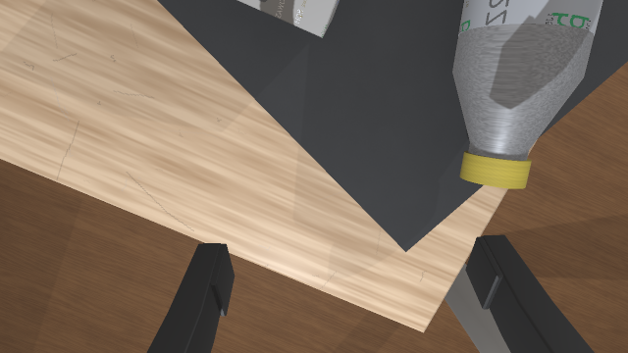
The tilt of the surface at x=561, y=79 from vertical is 63 deg.
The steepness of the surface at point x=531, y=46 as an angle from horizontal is 20 deg.
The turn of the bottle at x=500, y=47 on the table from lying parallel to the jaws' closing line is 83 deg.
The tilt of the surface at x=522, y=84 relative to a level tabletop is 30 deg.
